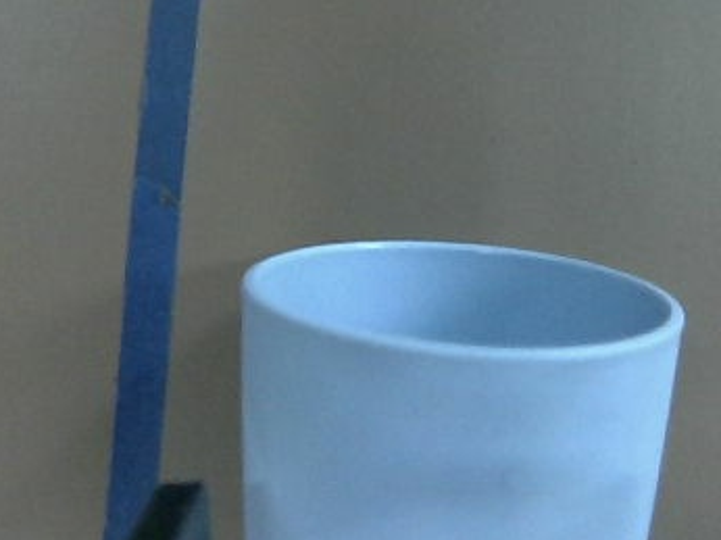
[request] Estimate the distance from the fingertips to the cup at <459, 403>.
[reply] about 0.023 m
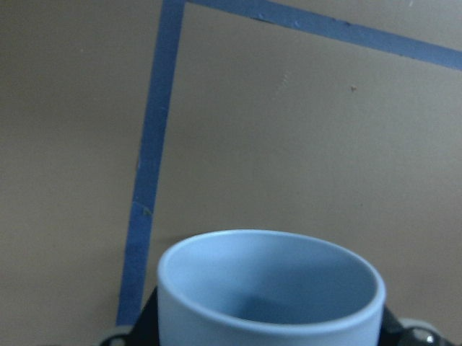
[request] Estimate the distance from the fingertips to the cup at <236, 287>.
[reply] about 0.020 m
